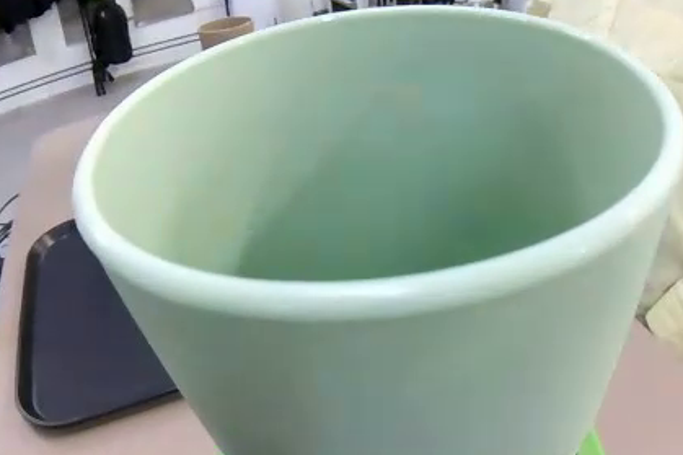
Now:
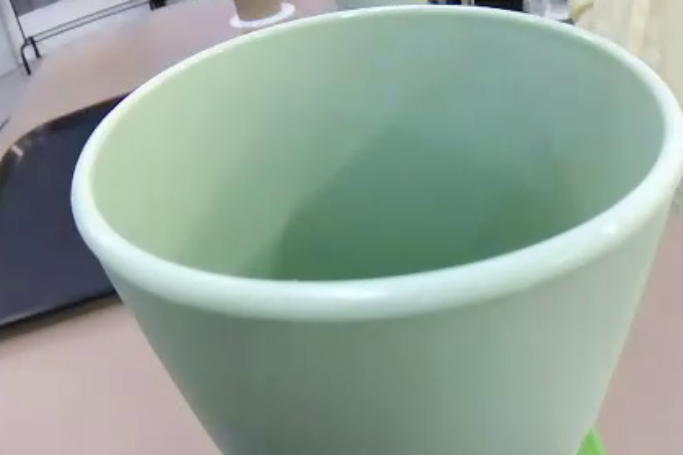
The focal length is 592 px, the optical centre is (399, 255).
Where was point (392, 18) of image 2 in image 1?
moved
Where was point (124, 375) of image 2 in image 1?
[212, 454]
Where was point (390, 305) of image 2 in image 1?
moved
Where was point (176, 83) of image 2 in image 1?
on the gripper
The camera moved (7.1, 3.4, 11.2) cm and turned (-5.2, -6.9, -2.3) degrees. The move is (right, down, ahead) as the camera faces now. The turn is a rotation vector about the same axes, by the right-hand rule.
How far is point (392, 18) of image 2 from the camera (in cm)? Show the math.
Same point in image 1: it moved, so can't triangulate
Depth by eye: about 11.0 cm
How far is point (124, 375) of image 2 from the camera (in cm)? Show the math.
Same point in image 1: (212, 454)
Lens distortion: too large to triangulate
Depth by eye: about 32.3 cm
